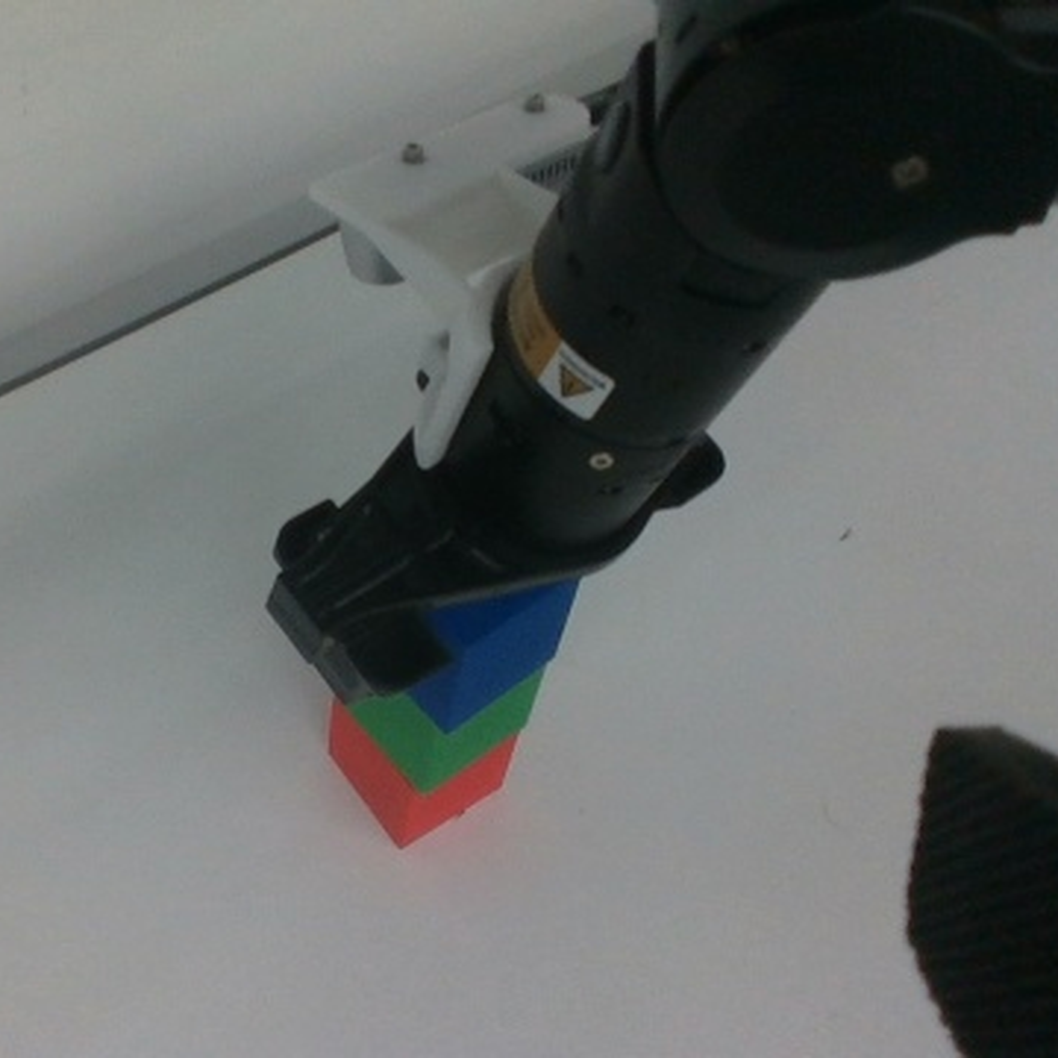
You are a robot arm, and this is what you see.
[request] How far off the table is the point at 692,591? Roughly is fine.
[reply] 0 centimeters
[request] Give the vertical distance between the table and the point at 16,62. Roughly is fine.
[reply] 10 centimeters
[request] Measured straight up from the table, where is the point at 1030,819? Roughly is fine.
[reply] 38 centimeters
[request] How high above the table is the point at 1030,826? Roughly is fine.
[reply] 38 centimeters
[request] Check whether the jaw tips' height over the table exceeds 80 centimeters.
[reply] no
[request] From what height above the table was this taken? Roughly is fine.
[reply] 47 centimeters
